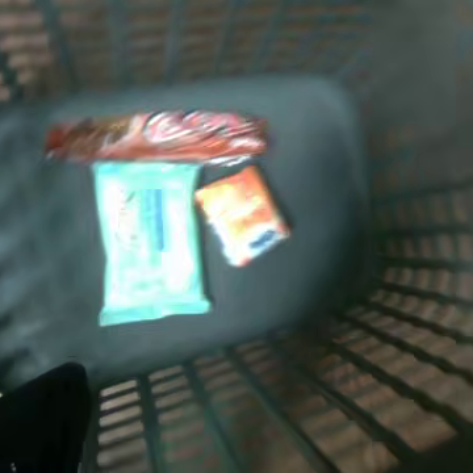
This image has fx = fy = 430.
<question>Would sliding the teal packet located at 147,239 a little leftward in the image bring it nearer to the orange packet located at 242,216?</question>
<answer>No.</answer>
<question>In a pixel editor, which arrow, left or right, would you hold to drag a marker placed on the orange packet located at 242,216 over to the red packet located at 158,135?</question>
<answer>Left.</answer>
